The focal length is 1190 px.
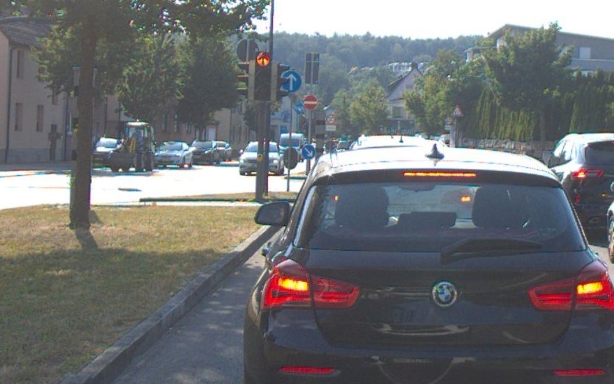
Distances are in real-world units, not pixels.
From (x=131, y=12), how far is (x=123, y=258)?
4.16 metres

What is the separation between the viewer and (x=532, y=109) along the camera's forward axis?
61.1 meters

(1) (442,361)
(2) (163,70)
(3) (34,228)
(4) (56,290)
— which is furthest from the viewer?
(2) (163,70)

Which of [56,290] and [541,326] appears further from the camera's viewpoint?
[56,290]

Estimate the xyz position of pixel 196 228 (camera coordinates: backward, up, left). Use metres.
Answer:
(-19.03, -0.55, 1.74)

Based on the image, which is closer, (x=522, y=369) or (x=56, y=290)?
(x=522, y=369)

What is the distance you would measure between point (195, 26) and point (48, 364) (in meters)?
9.91

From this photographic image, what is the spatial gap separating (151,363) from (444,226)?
334 centimetres

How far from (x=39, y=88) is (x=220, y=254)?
2132 inches

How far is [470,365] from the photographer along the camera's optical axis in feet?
15.6

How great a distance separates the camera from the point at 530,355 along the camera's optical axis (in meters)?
4.77

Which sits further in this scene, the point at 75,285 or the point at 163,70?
the point at 163,70

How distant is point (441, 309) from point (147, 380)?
3.13m

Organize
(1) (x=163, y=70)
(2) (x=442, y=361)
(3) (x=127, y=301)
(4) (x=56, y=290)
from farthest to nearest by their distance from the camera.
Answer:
(1) (x=163, y=70), (4) (x=56, y=290), (3) (x=127, y=301), (2) (x=442, y=361)

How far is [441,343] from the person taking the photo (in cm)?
481

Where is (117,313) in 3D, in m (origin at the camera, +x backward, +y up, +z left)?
(-9.33, -0.89, 1.46)

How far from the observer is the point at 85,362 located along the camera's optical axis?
7384 millimetres

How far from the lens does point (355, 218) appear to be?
17.1 ft

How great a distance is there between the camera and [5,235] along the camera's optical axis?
16.8m

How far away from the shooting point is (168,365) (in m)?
8.02

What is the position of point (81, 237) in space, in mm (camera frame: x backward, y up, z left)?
(-16540, -591, 3076)

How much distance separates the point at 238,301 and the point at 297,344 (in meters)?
6.55

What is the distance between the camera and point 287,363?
15.7 ft
